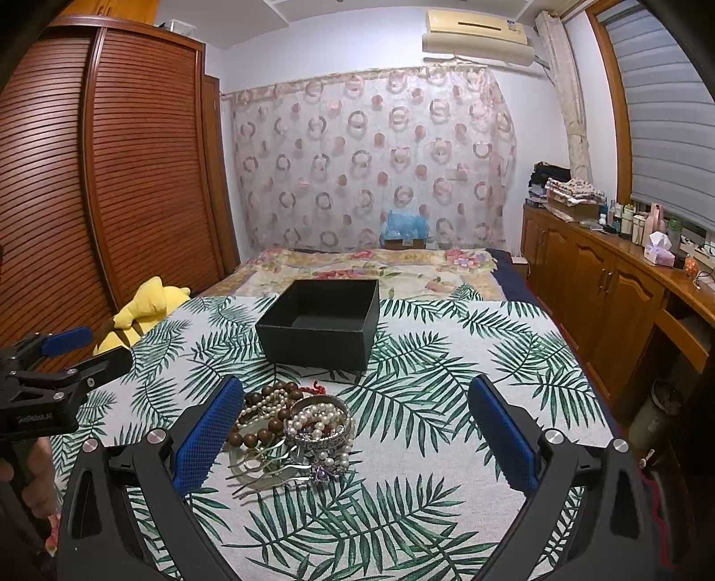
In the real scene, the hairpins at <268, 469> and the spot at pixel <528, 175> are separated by 2390 mm, point to point.
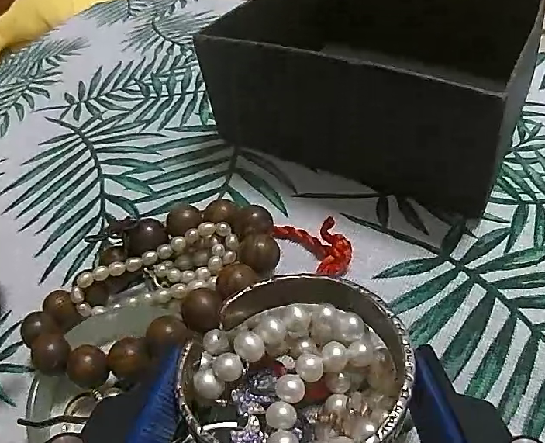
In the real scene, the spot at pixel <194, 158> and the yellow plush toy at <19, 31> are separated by 587 mm, point to point.
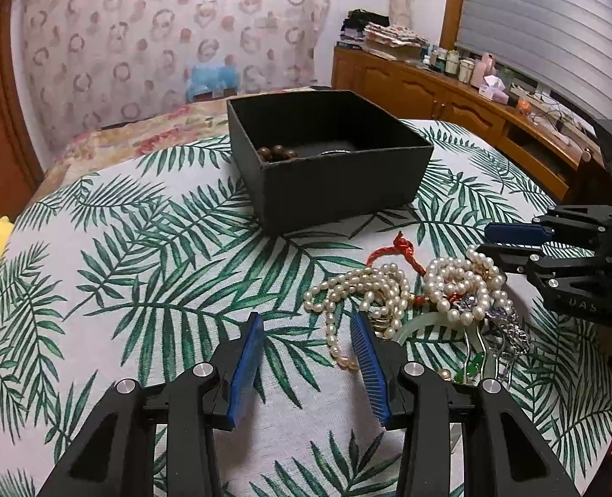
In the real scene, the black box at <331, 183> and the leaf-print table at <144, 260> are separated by 133 mm, point to point.
